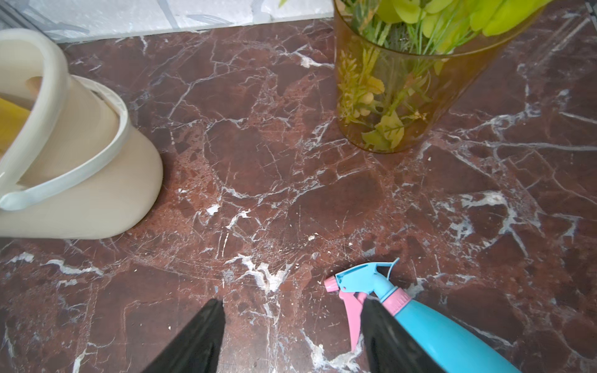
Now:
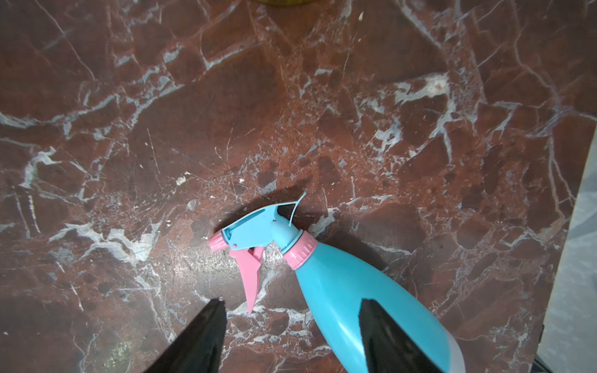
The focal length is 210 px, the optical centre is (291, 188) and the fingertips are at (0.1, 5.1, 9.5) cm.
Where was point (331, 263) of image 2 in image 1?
[425, 318]
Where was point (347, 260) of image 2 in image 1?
[440, 319]
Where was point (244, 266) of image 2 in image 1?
[350, 308]
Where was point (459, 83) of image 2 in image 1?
[514, 198]
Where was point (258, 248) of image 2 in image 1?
[361, 294]
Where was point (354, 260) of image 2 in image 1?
[447, 320]
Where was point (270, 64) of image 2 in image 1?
[374, 179]
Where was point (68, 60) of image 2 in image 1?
[272, 171]
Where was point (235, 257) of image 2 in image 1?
[343, 299]
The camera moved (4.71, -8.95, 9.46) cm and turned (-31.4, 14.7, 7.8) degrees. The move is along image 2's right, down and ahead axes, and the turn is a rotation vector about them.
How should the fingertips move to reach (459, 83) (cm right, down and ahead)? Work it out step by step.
In image 1: (514, 198)
Lens distortion: small, but non-square pixels can throw off triangulation
Depth by eye ≈ 18.8 cm
Right of the camera ≈ 15.1 cm
Down from the camera ≈ -8.8 cm
Offset = (right, down, depth) − fingertips = (15.1, -8.8, 18.8) − (0.1, 5.1, 9.5) = (15.0, -13.9, 9.3) cm
Between the fingers? no
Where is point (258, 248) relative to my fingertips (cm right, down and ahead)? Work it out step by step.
In image 1: (361, 294)
Lens distortion: small
Corrected for the turn = (361, 294) rotated by (31.4, -14.7, -7.8) degrees = (304, 164)
Disparity in y = 164 − 248 = -84 px
Pixels from centre = 164 − 188 = -24 px
Depth = (focal length × move down − pixels from centre × move ahead) ÷ disparity = (210 × (-8.95) − (-24) × 9.46) ÷ (-84) = (-1879.5 − (-227.04)) ÷ (-84) = -1652.46 ÷ (-84) = 19.7 cm
Right of the camera ≈ -3.1 cm
Down from the camera ≈ 5.3 cm
Offset = (right, down, depth) − fingertips = (-3.1, 5.3, 19.7) − (0.1, 5.1, 9.5) = (-3.2, 0.2, 10.2) cm
Between the fingers? no
